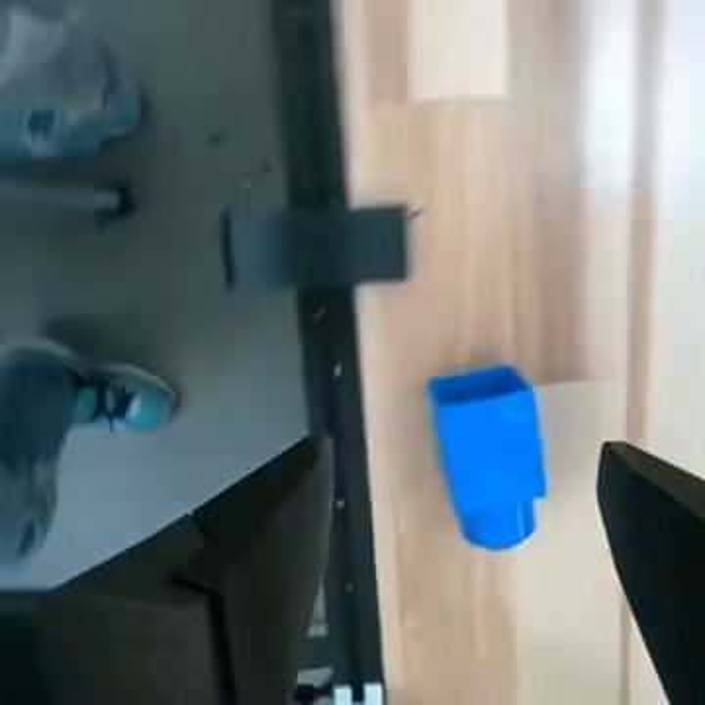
A grasp on the blue block at pixel (482, 400) requires a jaw opening of about 3.2 cm.
The estimated length of the blue block at pixel (482, 400) is 6.1 cm.
